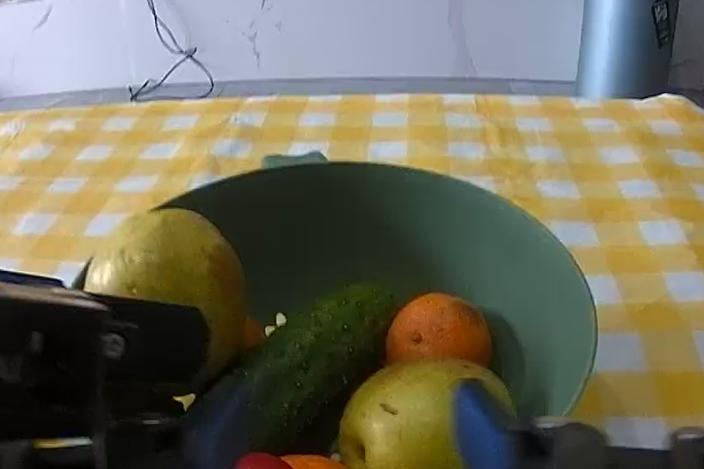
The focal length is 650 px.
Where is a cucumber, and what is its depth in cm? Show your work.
Position in the image: (313, 359)
Edges: (260, 345), (320, 414)
Apparent size = √((320 - 260)² + (414 - 345)²) = 91 px
True size ≈ 3.5 cm
Depth = focal length × true size / apparent size = 650 × 3.5 / 91 = 25.0 cm
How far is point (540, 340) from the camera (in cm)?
24.5
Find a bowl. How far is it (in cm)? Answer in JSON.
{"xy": [309, 227], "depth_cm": 30.9}
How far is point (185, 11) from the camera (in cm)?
165.6
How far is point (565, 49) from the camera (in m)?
1.647
